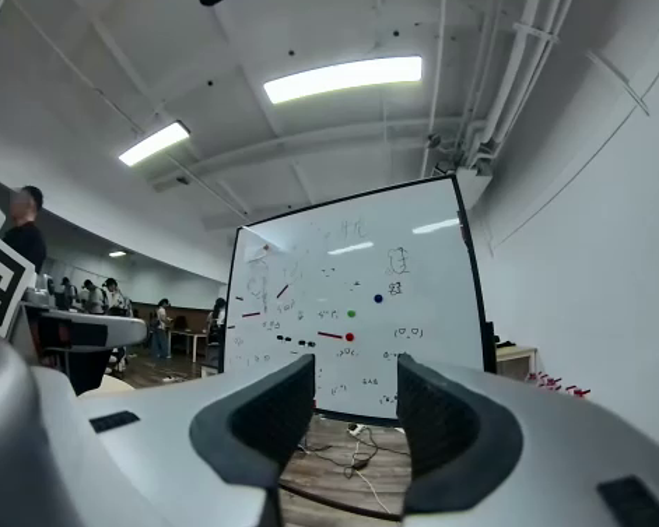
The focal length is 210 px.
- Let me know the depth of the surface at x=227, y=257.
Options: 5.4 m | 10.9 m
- 5.4 m
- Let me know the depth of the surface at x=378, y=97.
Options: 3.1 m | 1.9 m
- 1.9 m
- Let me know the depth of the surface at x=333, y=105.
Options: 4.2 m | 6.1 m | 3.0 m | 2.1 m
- 2.1 m
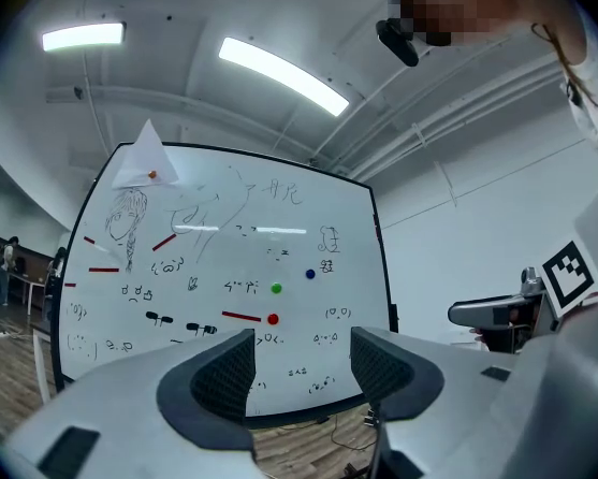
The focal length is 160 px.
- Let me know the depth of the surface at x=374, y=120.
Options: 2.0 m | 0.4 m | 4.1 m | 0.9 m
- 2.0 m
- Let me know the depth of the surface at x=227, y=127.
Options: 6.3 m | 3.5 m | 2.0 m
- 2.0 m
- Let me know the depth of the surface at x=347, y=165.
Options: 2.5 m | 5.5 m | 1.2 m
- 2.5 m
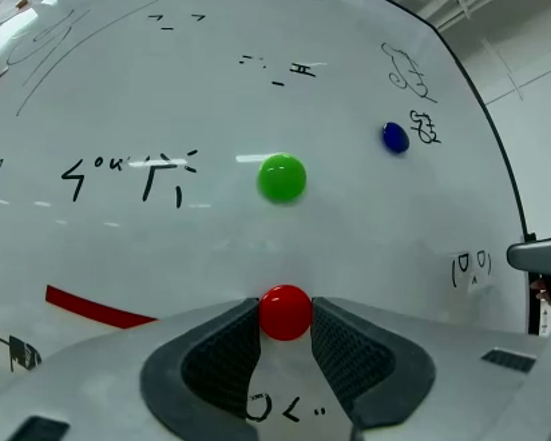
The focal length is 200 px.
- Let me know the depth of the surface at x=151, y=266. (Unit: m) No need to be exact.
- 0.1 m.
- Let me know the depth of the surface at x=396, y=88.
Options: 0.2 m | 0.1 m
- 0.2 m
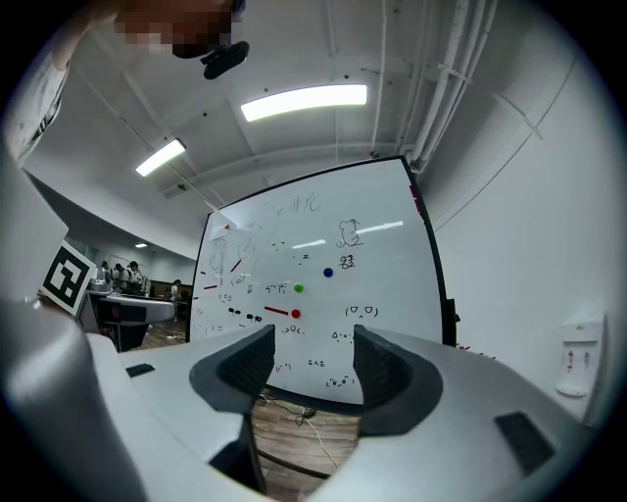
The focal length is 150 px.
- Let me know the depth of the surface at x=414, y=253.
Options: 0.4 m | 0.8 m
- 0.4 m
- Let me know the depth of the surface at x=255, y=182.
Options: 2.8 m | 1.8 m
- 2.8 m
